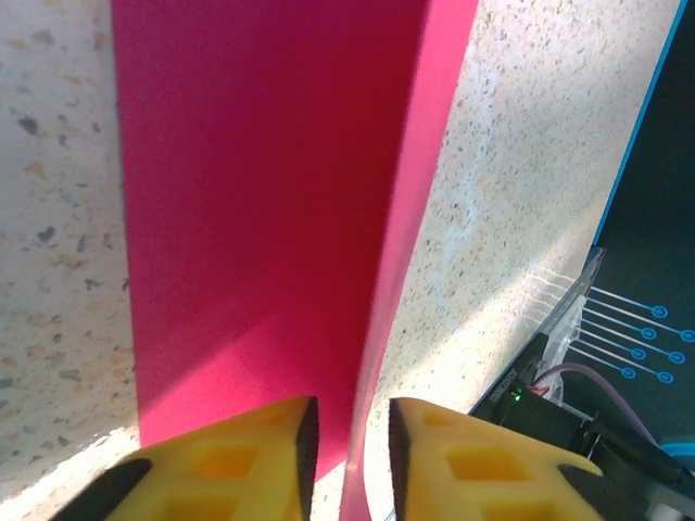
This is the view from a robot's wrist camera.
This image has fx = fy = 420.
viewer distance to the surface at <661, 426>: 60cm
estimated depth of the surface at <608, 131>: 34cm
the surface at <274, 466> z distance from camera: 6cm
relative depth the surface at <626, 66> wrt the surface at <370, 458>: 10cm
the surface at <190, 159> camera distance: 8cm
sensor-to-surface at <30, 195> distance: 6cm
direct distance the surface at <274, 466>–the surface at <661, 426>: 74cm
